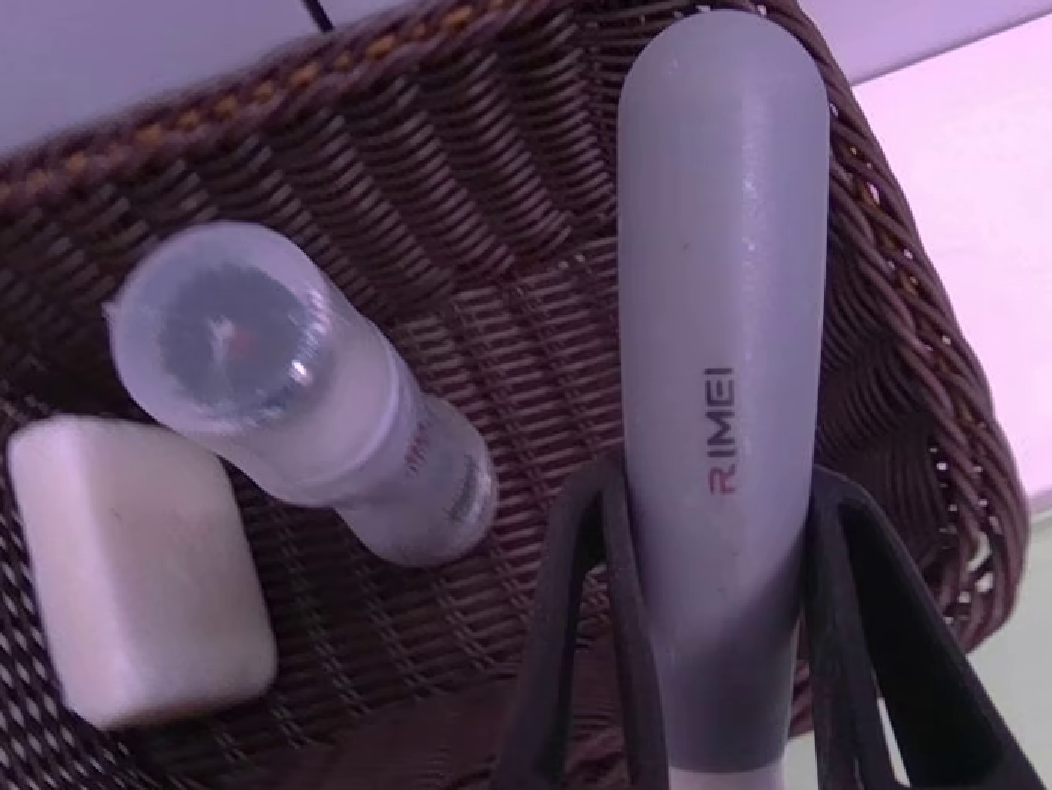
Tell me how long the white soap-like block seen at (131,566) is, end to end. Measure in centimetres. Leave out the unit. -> 8.9
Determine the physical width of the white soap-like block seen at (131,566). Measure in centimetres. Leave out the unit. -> 6.3
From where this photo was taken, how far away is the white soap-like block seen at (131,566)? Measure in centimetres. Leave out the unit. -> 26.8
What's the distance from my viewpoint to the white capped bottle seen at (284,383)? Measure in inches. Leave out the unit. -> 6.5
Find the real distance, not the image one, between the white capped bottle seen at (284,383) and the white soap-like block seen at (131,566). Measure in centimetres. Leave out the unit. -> 13.5
